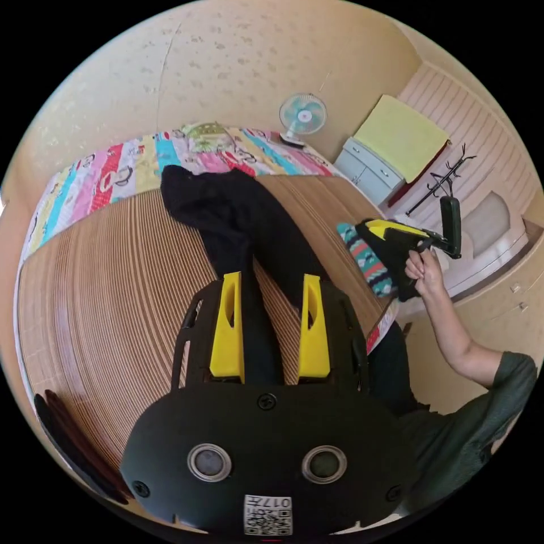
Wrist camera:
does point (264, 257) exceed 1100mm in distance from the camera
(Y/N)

N.

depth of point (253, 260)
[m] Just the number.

0.470

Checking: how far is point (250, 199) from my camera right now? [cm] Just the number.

56.0

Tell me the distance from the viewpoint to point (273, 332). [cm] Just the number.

40.7

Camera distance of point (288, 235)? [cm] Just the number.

53.8

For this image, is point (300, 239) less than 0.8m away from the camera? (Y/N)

Y.

